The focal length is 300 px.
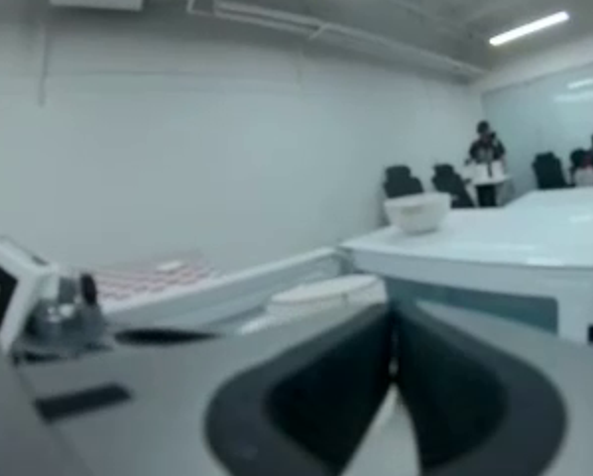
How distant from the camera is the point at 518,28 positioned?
105.22 inches

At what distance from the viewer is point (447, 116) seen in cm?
432.5

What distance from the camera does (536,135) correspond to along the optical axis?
12.550 ft

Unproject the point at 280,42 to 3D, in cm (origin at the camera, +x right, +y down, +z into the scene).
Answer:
(-31.4, -227.8, 313.5)

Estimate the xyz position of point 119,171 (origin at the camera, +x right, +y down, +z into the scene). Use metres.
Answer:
(-1.660, -0.528, 2.721)

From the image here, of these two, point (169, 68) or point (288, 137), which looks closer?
point (169, 68)

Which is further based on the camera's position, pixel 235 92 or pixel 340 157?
pixel 340 157

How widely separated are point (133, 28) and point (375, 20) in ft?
10.137

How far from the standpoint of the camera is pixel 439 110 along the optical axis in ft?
13.930

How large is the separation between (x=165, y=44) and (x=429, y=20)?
3.879 metres

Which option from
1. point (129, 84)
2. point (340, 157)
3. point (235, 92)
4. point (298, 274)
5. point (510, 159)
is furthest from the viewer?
point (510, 159)

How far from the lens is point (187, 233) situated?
3.021m

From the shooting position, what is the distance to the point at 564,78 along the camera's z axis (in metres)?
3.068

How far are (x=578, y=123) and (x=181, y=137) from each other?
222.78 inches

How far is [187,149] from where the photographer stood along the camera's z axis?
292.7 cm

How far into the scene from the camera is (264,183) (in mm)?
3257

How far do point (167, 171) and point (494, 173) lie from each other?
12.812 ft

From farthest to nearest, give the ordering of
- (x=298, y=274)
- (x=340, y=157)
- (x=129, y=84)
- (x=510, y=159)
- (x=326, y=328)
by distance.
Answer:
(x=510, y=159) → (x=340, y=157) → (x=129, y=84) → (x=298, y=274) → (x=326, y=328)

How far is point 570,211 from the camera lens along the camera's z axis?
0.319m

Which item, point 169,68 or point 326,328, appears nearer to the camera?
point 326,328

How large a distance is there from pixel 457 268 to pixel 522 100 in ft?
18.914

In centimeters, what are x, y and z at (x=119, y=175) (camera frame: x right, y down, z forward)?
(-165.7, -49.2, 272.6)

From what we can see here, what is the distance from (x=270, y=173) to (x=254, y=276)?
9.815ft
